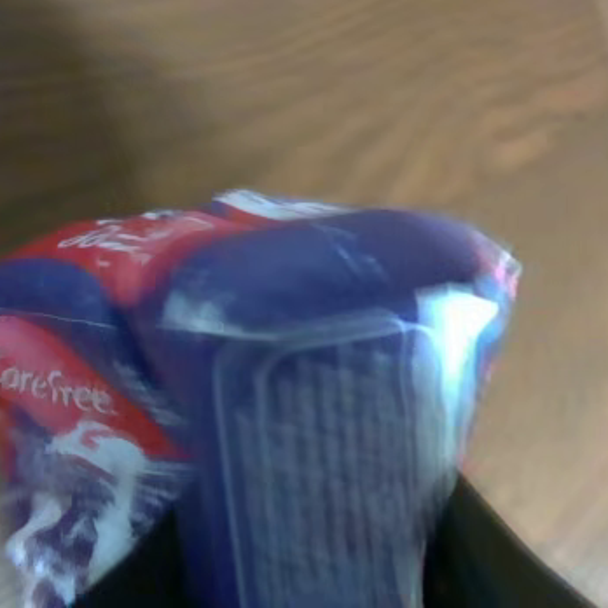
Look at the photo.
1. how much distance between gripper fingers and the purple package seen at <320, 327>
Use inches.
1.9in
